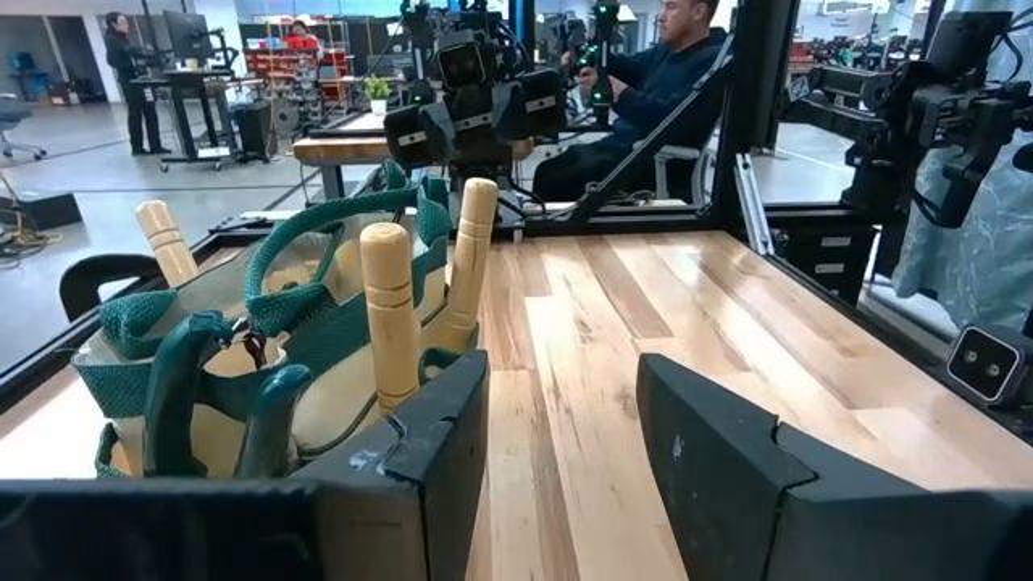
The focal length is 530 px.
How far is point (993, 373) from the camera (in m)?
0.378
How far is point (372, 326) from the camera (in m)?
0.194
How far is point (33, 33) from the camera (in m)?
4.726
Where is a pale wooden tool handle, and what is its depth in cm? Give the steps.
Pixel: (384, 247)
Endpoints: (368, 319), (415, 314)
Span in the image = sqrt((415 - 368)**2 + (319 - 314)**2) = 47 px
Physical span ~ 1.7 cm
Depth = focal length * physical span / span in the image = 530 * 1.7 / 47 = 19.2 cm
